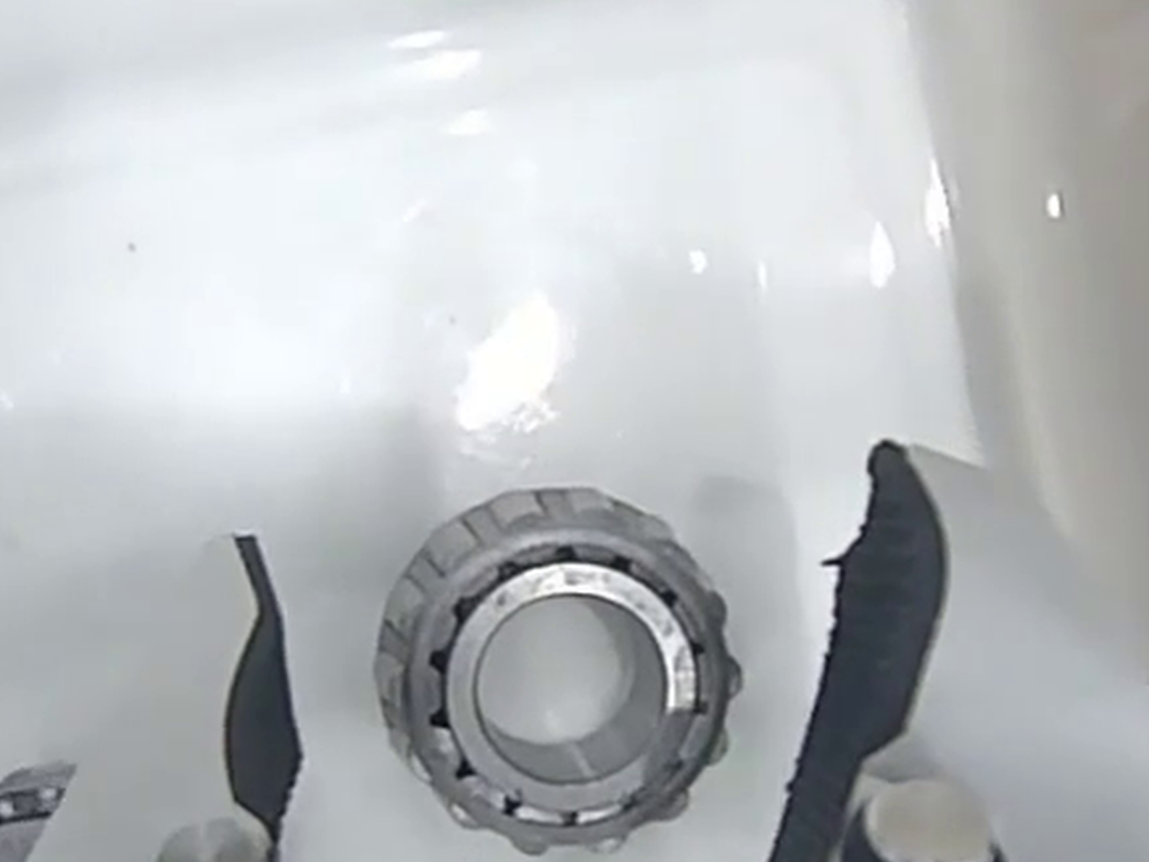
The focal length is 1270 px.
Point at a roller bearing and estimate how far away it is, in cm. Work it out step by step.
Pixel: (546, 684)
Edge pixels: (431, 533), (683, 802)
Span in pixels = √((683 - 431)² + (802 - 533)²) = 369 px
Actual span ≈ 3.8 cm
Depth = focal length × actual span / span in pixels = 1270 × 3.8 / 369 = 13.1 cm
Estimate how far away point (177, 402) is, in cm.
13.6
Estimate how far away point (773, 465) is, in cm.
14.2
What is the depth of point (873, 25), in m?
0.137
